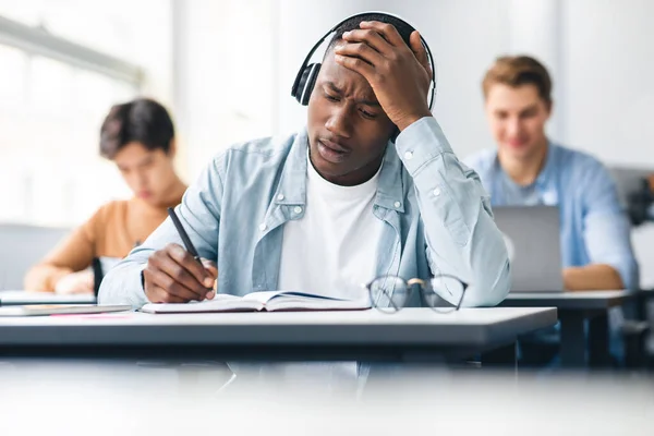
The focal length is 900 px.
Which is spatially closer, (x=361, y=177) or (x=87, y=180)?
(x=361, y=177)

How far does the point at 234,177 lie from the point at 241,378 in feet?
1.51

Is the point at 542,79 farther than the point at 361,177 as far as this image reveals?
Yes

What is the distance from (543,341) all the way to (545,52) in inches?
131

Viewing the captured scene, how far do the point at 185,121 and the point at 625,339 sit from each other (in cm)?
332

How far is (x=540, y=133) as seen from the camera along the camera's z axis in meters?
3.51

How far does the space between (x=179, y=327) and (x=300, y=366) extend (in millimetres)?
655

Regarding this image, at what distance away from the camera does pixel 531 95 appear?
11.7 ft

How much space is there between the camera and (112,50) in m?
5.22

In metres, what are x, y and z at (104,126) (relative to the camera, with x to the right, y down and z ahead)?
(-0.85, -0.35, 3.45)

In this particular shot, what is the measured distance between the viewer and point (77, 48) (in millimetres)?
4871

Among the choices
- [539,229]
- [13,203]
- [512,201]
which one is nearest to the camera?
[539,229]

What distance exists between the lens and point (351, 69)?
164 cm

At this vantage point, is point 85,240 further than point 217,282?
Yes

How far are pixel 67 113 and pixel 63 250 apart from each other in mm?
1504

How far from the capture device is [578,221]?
3.36 meters

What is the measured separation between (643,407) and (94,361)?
74 cm

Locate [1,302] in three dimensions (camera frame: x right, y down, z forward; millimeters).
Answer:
(-958, 249, 2658)

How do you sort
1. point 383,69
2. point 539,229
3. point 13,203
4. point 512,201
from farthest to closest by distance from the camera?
point 13,203, point 512,201, point 539,229, point 383,69

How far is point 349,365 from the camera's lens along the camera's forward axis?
5.40 feet

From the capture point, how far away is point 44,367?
3.43 feet

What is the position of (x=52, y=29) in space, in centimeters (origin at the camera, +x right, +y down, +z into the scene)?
(-142, -97, 466)

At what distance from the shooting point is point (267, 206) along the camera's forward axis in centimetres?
177
